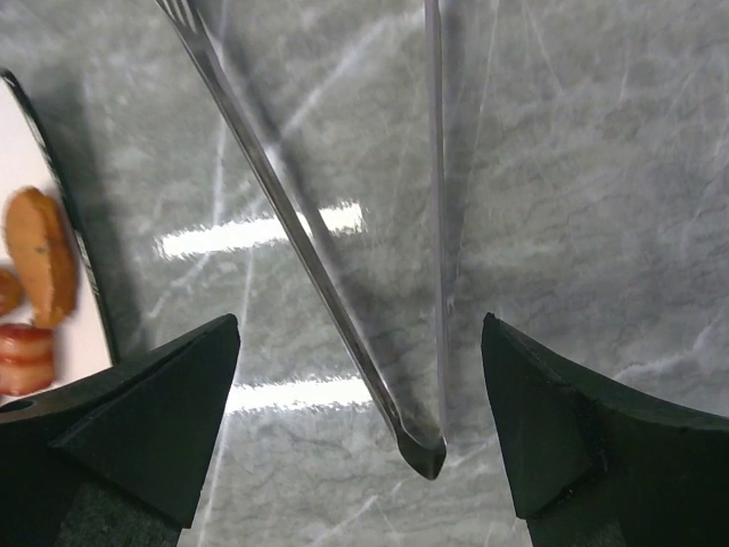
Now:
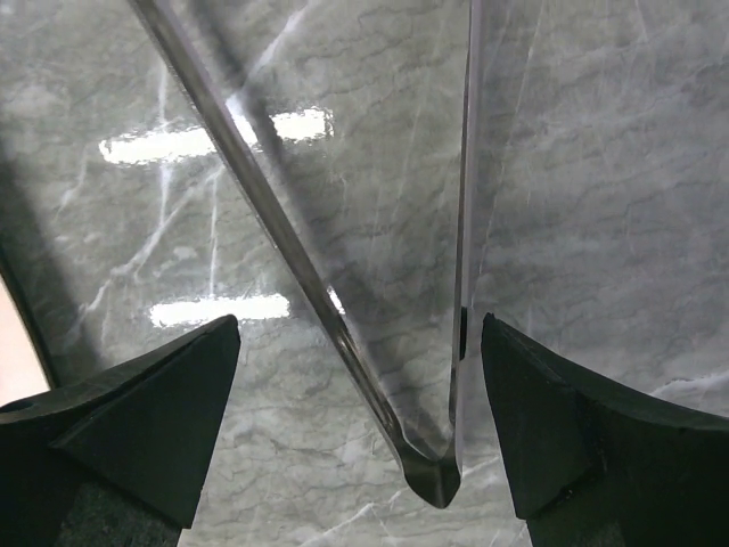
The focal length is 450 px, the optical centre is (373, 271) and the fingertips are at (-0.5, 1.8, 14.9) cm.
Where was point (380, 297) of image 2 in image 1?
[378, 298]
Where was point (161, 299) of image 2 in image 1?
[206, 306]
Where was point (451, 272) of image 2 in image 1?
[434, 275]
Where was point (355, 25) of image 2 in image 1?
[357, 96]
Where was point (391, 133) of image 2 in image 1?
[383, 170]
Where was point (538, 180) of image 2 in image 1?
[496, 199]
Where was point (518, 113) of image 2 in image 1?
[476, 150]
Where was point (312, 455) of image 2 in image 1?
[323, 446]
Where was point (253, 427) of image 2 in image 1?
[274, 420]
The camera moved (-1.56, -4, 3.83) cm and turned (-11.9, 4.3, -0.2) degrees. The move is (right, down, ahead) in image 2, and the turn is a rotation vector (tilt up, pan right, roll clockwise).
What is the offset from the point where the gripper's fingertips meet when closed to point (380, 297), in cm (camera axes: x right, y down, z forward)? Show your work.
Same point in image 1: (378, 298)
Lens distortion: small
Without the rotation = (378, 298) rotated by (11.9, -4.3, 0.2) degrees = (344, 204)
Shift in y = 204 - 297 = -93 px
Pixels from centre = 204 - 271 = -67 px
Depth = (focal length * move down - pixels from centre * move ahead) / shift = (450 * (-4) - (-67) * 3.83) / (-93) = (-1800 - (-256.61)) / (-93) = -1543.39 / (-93) = 16.6 cm
Right of the camera = (x - centre x) * depth / focal length = (380 - 373) * 16.6 / 450 = 0.3 cm
Down from the camera = (y - centre y) * depth / focal length = (297 - 271) * 16.6 / 450 = 1.0 cm
From the fingertips = (right, down, depth) - fingertips = (0.3, 1.0, 16.6) - (-0.5, 1.8, 14.9) = (0.8, -0.8, 1.7) cm
Between the fingers? no
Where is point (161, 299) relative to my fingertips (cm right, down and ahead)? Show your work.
Same point in image 1: (206, 306)
Lens distortion: small
Without the rotation = (206, 306) rotated by (11.9, -4.3, 0.2) degrees = (165, 211)
Shift in y = 211 - 299 = -88 px
Pixels from centre = 211 - 271 = -60 px
Depth = (focal length * move down - pixels from centre * move ahead) / shift = (450 * (-4) - (-60) * 3.83) / (-88) = (-1800 - (-229.8)) / (-88) = -1570.2 / (-88) = 17.8 cm
Right of the camera = (x - centre x) * depth / focal length = (161 - 373) * 17.8 / 450 = -8.4 cm
Down from the camera = (y - centre y) * depth / focal length = (299 - 271) * 17.8 / 450 = 1.1 cm
From the fingertips = (right, down, depth) - fingertips = (-8.4, 1.1, 17.8) - (-0.5, 1.8, 14.9) = (-7.9, -0.7, 2.9) cm
Between the fingers? no
